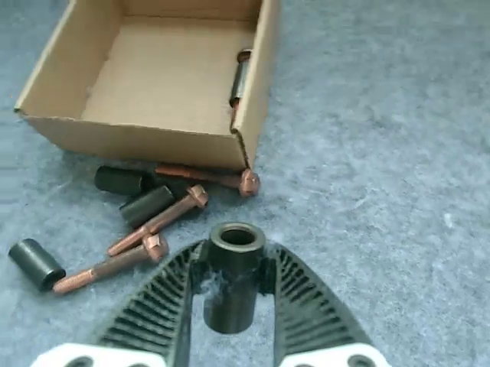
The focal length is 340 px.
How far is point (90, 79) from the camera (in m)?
0.28
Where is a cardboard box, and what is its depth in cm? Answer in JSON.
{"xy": [130, 82], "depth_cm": 28.7}
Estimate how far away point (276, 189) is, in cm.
23.4
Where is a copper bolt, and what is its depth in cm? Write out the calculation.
Position in the image: (154, 248)
Opposite edges: (64, 293), (165, 242)
Size in the image = sqrt((165 - 64)^2 + (293 - 242)^2) = 113 px
True size: about 7.2 cm
Distance from the camera = focal length * true size / size in the image = 340 * 7.2 / 113 = 21.7 cm
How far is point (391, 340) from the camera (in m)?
0.19
